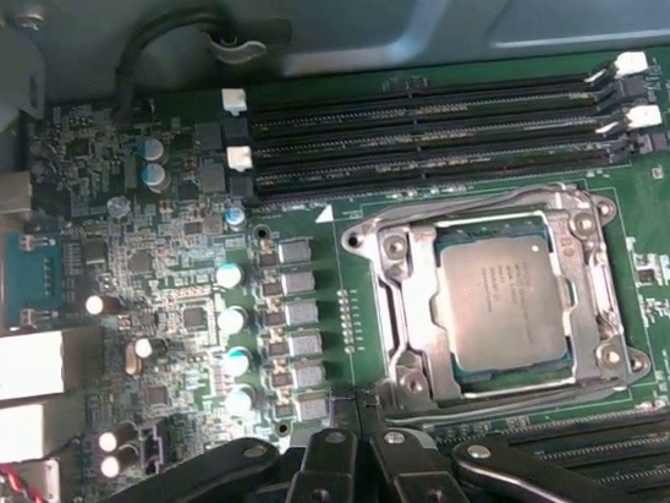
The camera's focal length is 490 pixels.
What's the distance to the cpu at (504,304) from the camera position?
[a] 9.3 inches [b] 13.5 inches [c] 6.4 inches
c
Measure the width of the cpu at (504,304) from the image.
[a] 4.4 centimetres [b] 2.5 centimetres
a
